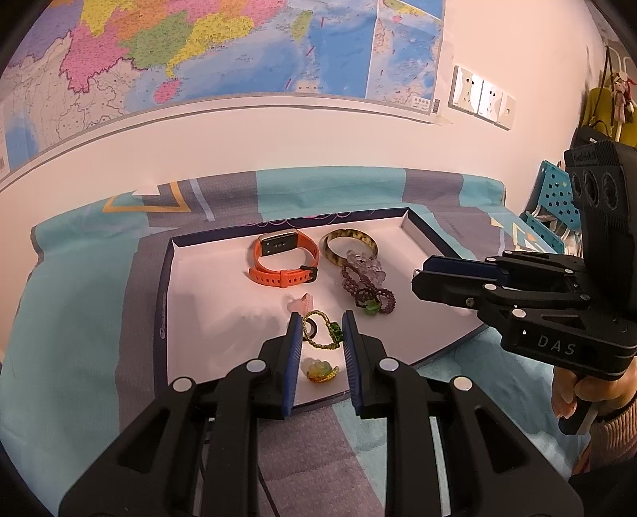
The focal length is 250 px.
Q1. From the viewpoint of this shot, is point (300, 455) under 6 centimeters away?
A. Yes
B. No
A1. B.

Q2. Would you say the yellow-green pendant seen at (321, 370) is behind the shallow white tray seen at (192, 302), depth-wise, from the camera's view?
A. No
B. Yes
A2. A.

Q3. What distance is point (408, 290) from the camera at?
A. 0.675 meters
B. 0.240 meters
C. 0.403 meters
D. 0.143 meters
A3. B.

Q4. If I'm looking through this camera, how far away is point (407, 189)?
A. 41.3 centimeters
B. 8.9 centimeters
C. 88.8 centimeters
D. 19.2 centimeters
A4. A.

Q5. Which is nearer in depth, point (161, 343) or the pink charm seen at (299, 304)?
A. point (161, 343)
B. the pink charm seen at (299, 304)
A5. A.

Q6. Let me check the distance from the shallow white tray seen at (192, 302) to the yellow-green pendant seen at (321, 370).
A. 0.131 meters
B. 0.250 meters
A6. A.

